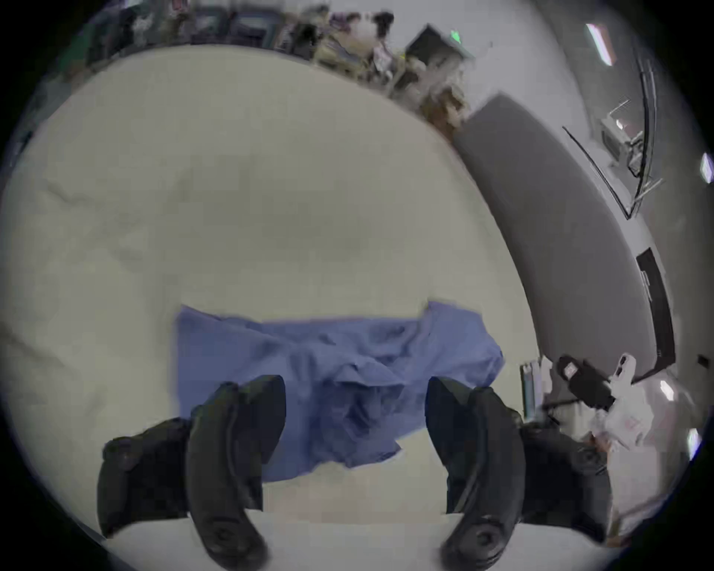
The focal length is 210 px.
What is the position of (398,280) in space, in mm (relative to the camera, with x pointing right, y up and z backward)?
(64, 10, -322)

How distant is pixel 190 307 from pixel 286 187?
0.671ft

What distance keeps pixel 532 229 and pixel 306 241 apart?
89.6 cm

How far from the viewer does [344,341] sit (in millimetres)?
227

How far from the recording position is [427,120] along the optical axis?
4.139m

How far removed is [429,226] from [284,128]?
370 millimetres

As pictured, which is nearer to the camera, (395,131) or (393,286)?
(393,286)

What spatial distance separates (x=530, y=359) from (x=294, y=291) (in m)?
0.774

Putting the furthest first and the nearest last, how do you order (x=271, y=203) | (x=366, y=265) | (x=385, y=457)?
(x=366, y=265)
(x=271, y=203)
(x=385, y=457)

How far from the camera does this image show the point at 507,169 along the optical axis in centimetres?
73.4

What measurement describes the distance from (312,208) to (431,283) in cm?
24.0

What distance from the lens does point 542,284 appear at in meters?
0.615

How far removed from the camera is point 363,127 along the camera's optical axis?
492mm

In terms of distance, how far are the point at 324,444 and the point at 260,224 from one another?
0.255 m

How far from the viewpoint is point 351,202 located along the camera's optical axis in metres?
0.333

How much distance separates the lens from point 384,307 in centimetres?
28.7

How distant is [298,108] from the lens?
0.372 meters

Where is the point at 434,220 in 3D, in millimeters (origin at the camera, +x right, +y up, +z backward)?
(185, 158, -470)

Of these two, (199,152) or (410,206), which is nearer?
(199,152)

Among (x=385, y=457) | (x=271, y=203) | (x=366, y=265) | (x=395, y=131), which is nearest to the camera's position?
(x=385, y=457)

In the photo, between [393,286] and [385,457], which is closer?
[385,457]

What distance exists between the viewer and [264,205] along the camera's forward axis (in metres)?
0.244

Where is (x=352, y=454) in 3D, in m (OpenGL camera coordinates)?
(-0.005, -0.178, -0.178)
